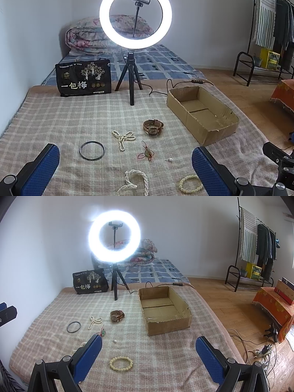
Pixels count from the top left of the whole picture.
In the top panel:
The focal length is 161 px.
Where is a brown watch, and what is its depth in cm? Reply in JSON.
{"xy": [153, 127], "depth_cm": 51.8}
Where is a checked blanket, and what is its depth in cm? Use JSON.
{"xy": [71, 118], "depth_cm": 54.9}
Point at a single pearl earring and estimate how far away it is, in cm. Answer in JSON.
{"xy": [169, 159], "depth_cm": 39.7}
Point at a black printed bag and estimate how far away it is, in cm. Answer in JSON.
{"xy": [83, 81], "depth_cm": 66.7}
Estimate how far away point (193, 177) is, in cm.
34.3
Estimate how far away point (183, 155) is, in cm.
40.9
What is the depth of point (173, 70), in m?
1.013
